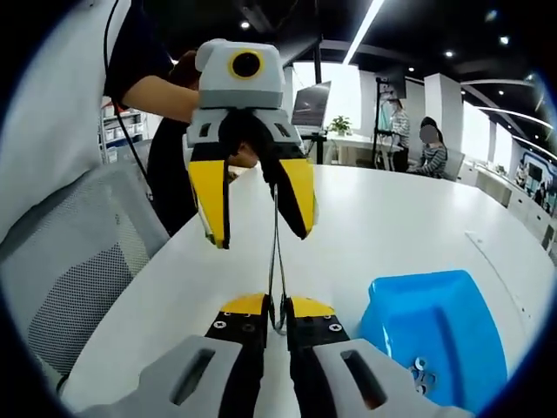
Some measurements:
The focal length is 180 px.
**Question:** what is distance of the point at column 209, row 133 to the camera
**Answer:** 11.6 centimeters

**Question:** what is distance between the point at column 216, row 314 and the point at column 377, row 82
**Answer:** 210.6 centimeters

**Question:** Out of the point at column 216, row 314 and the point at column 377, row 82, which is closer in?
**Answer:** the point at column 216, row 314

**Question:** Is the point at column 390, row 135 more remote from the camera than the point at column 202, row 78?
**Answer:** yes

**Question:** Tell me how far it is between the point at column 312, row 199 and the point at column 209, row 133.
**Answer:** 8.6 centimeters

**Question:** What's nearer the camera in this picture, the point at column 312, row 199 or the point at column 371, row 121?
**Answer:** the point at column 312, row 199

